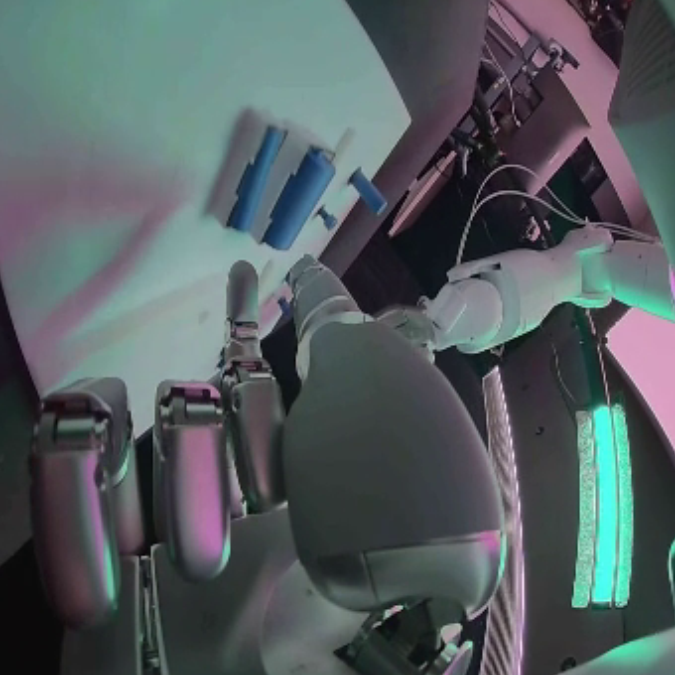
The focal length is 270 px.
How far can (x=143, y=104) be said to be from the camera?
6.2cm

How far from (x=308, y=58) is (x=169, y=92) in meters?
0.07

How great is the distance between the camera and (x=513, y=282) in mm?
373

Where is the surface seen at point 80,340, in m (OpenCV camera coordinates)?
(-0.132, -0.001, 0.097)

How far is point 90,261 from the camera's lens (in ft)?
0.26

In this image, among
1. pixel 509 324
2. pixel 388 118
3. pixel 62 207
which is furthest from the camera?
pixel 509 324

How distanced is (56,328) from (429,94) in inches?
16.19

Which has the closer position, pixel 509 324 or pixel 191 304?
pixel 191 304

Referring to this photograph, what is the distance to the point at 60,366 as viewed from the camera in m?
0.09

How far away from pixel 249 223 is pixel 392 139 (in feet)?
0.78

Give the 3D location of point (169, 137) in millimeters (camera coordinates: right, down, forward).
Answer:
(-62, -64, 80)

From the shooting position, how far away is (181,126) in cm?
8.1

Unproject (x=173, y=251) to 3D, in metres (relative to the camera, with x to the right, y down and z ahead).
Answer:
(-0.089, -0.040, 0.126)

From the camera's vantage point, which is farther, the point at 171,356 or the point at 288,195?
the point at 171,356

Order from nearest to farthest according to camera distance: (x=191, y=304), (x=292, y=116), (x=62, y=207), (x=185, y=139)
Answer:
1. (x=62, y=207)
2. (x=185, y=139)
3. (x=292, y=116)
4. (x=191, y=304)

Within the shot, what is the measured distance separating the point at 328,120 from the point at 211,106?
9.9 cm

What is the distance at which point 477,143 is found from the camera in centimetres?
70.2

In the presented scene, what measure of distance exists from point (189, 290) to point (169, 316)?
0.070 feet

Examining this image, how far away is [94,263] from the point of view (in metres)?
0.08

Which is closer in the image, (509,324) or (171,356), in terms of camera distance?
(171,356)

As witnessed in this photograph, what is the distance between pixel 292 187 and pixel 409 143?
0.32 metres

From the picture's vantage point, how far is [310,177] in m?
0.14

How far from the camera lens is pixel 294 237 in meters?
0.17
